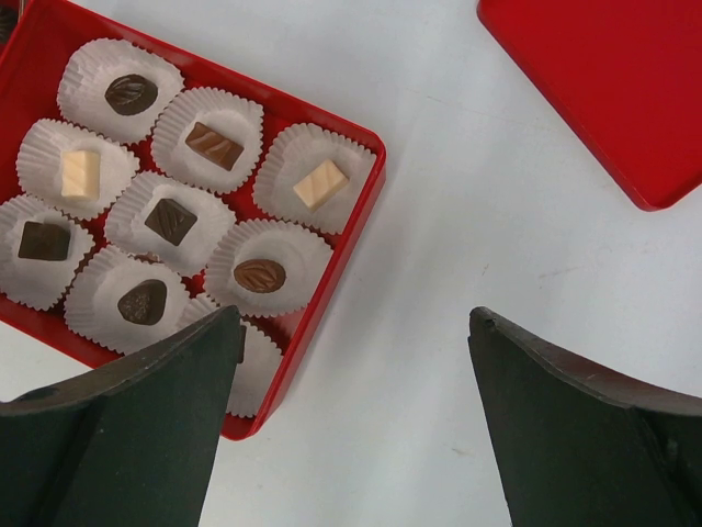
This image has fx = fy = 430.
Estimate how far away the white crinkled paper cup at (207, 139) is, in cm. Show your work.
Physical span ≈ 6.8 cm
Edges: (193, 183), (224, 90)
Span in the image = sqrt((224 - 193)^2 + (183 - 90)^2) = 98 px
Distance from the camera = focal length * physical span / span in the image = 430 * 6.8 / 98 = 29.8 cm
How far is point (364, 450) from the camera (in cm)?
30.2
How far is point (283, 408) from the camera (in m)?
0.31
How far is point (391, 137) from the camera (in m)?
0.31
